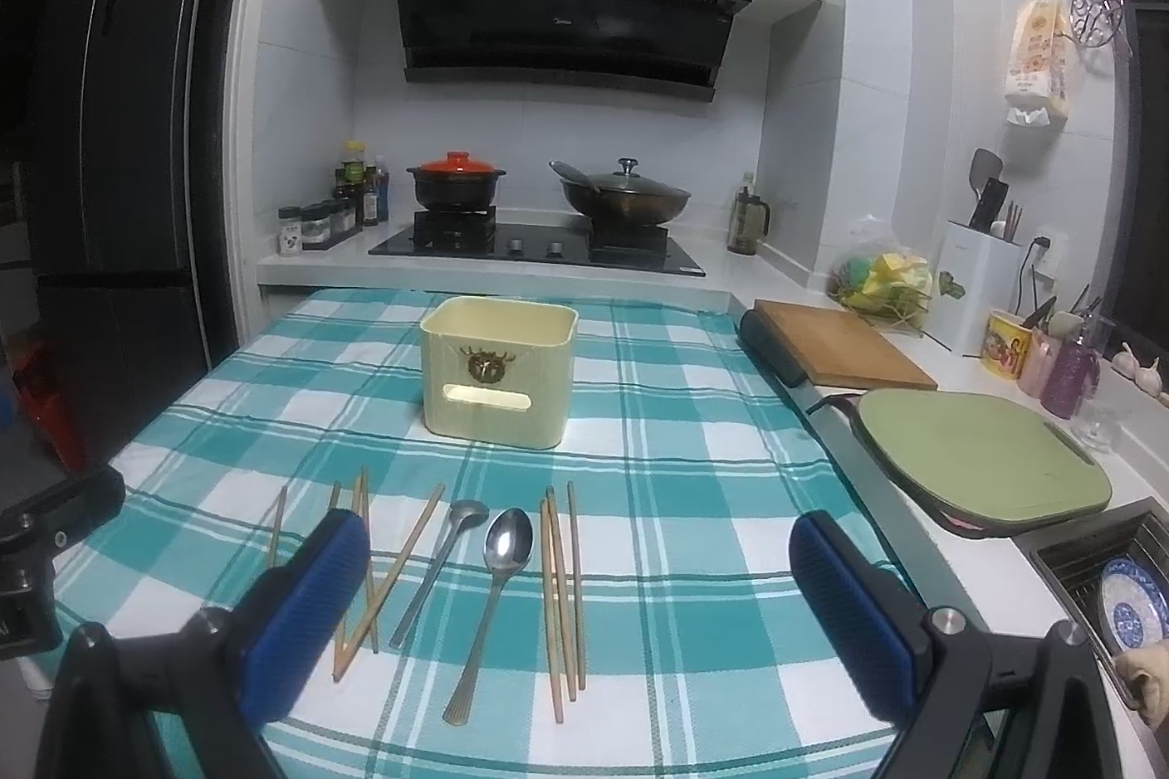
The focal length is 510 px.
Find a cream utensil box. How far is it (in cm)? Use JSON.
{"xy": [495, 361], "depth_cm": 51.2}
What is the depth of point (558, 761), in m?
0.236
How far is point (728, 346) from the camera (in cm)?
87.7
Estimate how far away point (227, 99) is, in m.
0.745
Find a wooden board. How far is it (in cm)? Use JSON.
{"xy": [841, 350], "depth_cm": 68.9}
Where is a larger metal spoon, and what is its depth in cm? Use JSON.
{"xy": [509, 541], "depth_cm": 39.7}
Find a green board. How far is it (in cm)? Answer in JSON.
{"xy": [993, 462], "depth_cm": 42.9}
